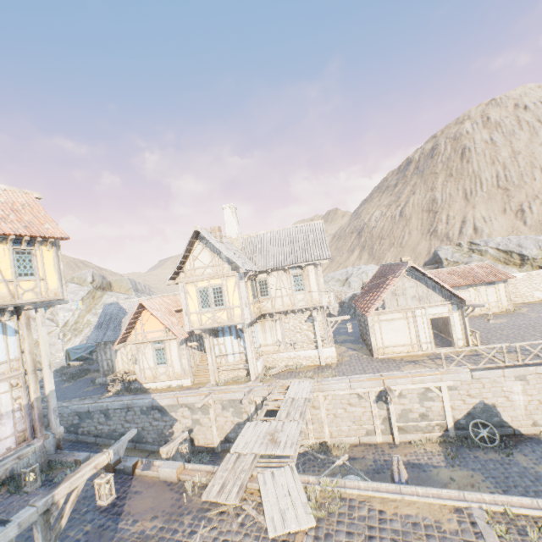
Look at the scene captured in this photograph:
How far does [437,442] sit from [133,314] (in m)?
19.1

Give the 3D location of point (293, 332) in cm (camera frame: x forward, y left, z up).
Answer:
(1922, -159, -435)

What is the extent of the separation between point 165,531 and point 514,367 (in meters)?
16.4

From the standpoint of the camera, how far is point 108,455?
6137 mm

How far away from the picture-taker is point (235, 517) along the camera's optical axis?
746cm

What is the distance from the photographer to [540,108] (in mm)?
66000

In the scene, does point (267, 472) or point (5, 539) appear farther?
point (267, 472)

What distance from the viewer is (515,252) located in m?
31.0

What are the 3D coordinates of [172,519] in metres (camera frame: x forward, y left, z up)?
(7.71, 2.81, -7.07)

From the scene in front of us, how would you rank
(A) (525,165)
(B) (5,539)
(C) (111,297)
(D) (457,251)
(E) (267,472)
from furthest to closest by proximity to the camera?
1. (A) (525,165)
2. (C) (111,297)
3. (D) (457,251)
4. (E) (267,472)
5. (B) (5,539)

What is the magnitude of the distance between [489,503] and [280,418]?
7.12m

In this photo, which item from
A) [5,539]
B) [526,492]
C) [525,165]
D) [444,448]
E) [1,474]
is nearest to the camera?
[5,539]

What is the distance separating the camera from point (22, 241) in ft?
39.5

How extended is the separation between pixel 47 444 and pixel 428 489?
15206 mm

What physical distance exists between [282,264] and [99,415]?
51.0 feet

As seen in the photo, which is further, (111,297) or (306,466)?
(111,297)

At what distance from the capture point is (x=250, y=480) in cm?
852

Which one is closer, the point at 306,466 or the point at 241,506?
the point at 241,506

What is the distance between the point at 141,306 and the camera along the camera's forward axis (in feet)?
61.1

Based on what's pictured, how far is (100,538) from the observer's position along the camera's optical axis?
24.5 ft

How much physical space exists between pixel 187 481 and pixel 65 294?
10.6 metres

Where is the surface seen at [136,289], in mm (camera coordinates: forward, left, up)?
(51938, 25725, -3490)

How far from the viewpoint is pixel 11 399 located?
11391mm
